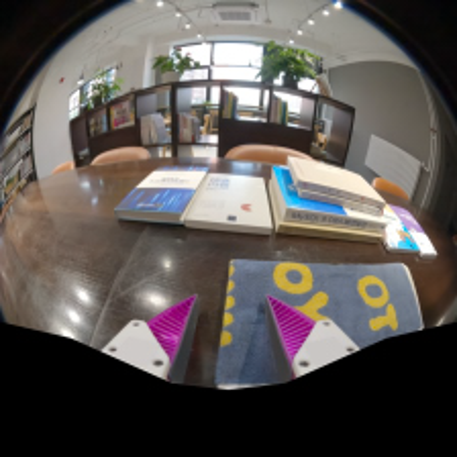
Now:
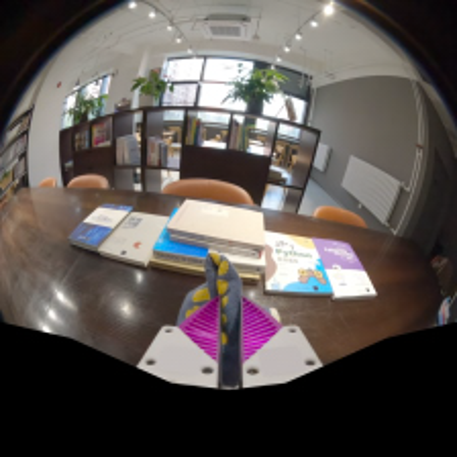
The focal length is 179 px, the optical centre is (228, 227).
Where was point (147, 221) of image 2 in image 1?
[238, 182]
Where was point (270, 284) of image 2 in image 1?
[389, 242]
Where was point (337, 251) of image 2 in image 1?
[407, 217]
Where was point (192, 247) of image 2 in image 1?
[326, 205]
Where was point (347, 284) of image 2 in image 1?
[424, 244]
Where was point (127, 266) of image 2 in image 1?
[239, 237]
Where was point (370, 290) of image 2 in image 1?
[433, 250]
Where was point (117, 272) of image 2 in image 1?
[229, 247]
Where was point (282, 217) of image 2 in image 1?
hidden
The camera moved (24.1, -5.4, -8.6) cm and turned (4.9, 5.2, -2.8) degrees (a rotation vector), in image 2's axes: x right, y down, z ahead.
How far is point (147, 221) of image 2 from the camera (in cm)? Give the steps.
Match in image 1: (238, 182)
Lens distortion: too large to triangulate
Estimated depth ≈ 51.8 cm
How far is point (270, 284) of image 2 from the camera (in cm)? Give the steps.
Match in image 1: (389, 242)
Lens distortion: too large to triangulate
Estimated depth ≈ 39.0 cm
